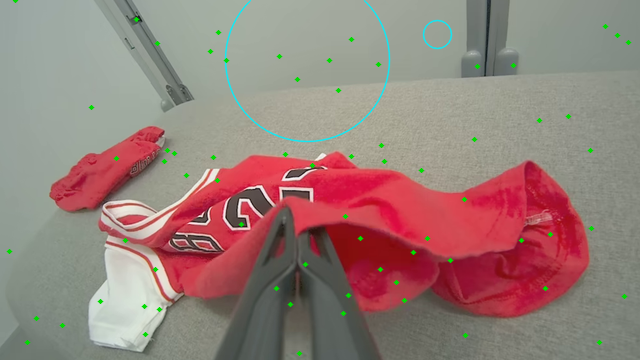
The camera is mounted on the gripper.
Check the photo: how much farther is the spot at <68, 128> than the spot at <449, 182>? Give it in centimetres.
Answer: 52cm
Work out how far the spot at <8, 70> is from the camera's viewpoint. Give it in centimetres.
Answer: 69cm
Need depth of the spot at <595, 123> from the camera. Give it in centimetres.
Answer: 31cm
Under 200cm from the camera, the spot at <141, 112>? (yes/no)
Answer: Yes
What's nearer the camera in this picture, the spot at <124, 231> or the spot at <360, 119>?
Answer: The spot at <124, 231>
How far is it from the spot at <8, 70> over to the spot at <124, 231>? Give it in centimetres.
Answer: 73cm
